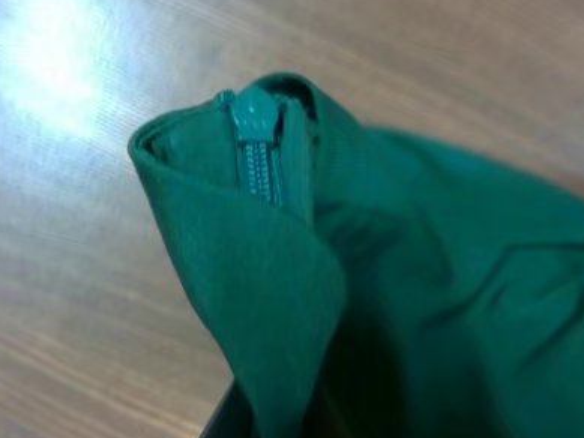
Tell me how far it is between the surface at 434,15 and the surface at 57,107. Use meters.
Roughly 0.259 m.
What's the depth of the surface at 57,107 in this frame (meters)?
Estimated at 0.304 m.
Estimate depth: the surface at 494,279. Use meters.
0.342 m from the camera.
Camera-to-surface at 11,107 range (meters)?
Estimated at 0.300 m.
Tell me the distance between the surface at 494,279 and the surface at 0,119. Use meters.
It's about 0.343 m.
